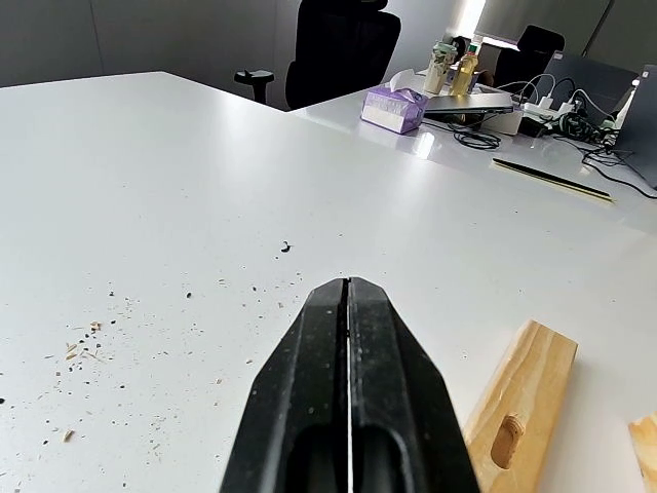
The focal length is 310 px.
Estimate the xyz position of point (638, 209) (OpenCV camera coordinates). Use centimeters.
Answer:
(53.9, -10.5, 55.9)

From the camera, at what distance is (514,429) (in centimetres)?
16.2

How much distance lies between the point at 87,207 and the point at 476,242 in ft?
1.187

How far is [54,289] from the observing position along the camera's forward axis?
18.6cm

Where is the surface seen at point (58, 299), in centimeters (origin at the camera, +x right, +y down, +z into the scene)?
(-16.5, 1.9, 18.2)

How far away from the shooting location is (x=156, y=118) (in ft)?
1.394

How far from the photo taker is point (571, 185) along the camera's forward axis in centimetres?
57.7

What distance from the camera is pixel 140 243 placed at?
231 millimetres

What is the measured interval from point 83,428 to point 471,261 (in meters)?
0.306

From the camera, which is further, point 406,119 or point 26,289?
point 406,119

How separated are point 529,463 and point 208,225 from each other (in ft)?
0.874

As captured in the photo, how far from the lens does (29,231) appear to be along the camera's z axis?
0.714 ft

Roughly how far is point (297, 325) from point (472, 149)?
689mm

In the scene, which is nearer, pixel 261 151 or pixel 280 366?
pixel 280 366

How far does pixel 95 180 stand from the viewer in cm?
28.3

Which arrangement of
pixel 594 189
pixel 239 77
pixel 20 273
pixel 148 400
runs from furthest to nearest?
1. pixel 239 77
2. pixel 594 189
3. pixel 20 273
4. pixel 148 400

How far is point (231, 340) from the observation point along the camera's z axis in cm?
18.5

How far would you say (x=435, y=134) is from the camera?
683mm

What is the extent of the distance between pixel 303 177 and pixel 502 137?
0.652 meters

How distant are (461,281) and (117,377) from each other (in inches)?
10.00

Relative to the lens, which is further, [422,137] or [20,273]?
[422,137]

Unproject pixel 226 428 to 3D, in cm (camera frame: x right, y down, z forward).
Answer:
(-5.4, 7.6, 14.7)

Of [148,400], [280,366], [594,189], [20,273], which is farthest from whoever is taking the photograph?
[594,189]
